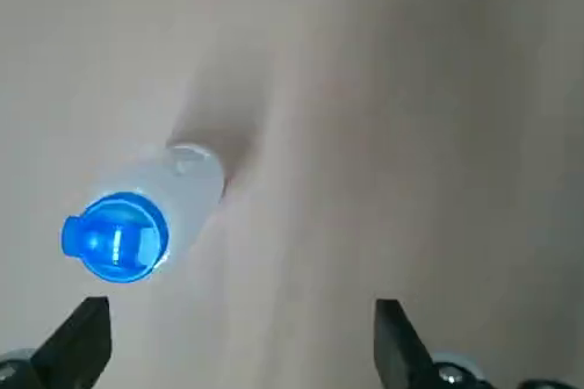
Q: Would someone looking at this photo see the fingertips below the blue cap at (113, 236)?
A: yes
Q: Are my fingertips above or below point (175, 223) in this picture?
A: below
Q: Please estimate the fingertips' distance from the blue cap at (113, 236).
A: 168 millimeters
